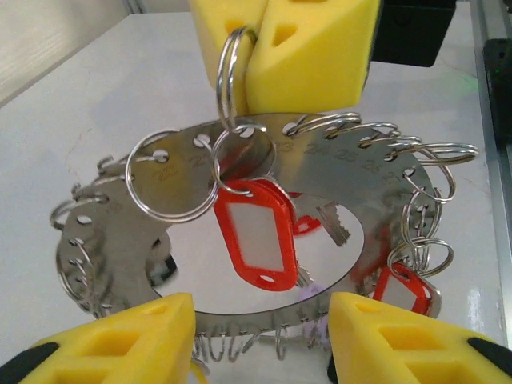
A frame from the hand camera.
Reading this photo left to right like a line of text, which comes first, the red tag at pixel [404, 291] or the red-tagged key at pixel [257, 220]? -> the red-tagged key
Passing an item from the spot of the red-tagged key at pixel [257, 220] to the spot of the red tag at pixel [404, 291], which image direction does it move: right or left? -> right
